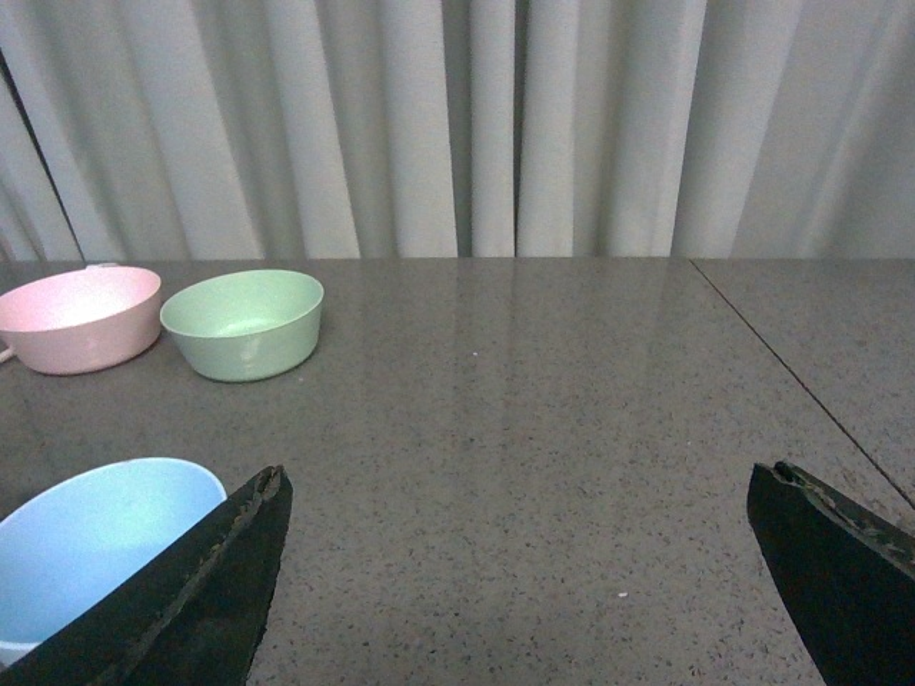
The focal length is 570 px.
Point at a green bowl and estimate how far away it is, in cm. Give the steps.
Location: (223, 346)
Endpoints: (163, 325), (318, 325)
Size in the image = 318 - 163 = 155 px
Actual size ~ 10.6 cm
Distance = focal length * actual size / size in the image = 570 * 10.6 / 155 = 39.0 cm
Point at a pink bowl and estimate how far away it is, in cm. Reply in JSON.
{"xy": [55, 339], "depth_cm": 39.2}
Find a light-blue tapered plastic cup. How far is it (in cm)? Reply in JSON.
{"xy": [93, 529], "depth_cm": 21.8}
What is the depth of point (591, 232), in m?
0.63
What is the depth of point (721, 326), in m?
0.48
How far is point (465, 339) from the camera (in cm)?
46.0
